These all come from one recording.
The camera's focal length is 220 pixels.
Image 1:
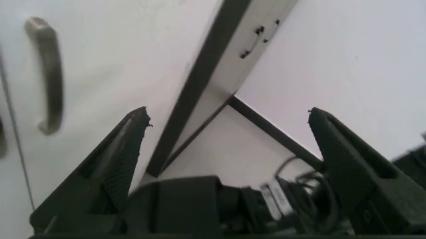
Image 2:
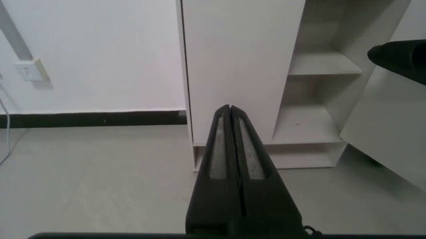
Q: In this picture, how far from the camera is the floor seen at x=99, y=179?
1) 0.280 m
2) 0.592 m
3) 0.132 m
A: 2
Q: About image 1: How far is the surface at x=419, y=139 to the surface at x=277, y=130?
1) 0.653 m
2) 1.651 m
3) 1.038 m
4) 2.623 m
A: 1
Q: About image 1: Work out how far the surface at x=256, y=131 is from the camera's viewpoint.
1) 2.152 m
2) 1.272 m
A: 2
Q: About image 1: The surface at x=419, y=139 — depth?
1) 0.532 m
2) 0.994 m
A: 2
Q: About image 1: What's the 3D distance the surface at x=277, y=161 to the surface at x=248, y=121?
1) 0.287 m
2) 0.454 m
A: 1
